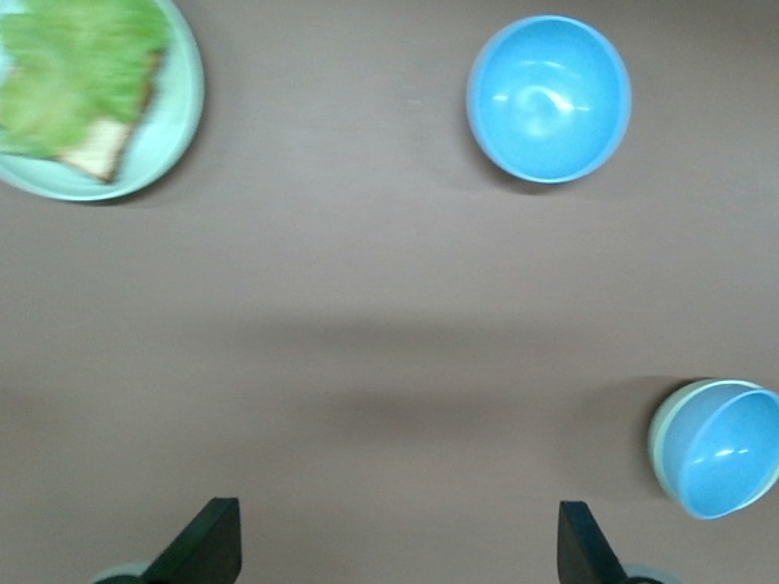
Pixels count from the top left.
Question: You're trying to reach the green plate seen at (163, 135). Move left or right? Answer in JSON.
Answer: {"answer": "left"}

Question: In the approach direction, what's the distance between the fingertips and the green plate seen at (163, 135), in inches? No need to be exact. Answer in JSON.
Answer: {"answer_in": 12}

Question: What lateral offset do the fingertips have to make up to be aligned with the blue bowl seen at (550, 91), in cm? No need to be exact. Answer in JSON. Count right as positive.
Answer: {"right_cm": 11}

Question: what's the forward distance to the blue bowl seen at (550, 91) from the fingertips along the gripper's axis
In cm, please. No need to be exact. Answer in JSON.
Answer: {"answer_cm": 34}

